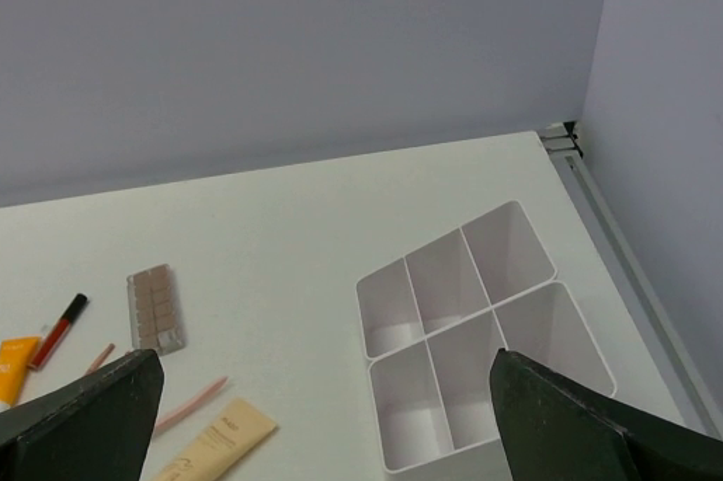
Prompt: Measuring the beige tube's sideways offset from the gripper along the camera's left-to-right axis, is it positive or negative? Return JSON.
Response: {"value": "negative"}

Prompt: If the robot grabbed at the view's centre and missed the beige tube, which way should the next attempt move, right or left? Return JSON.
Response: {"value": "left"}

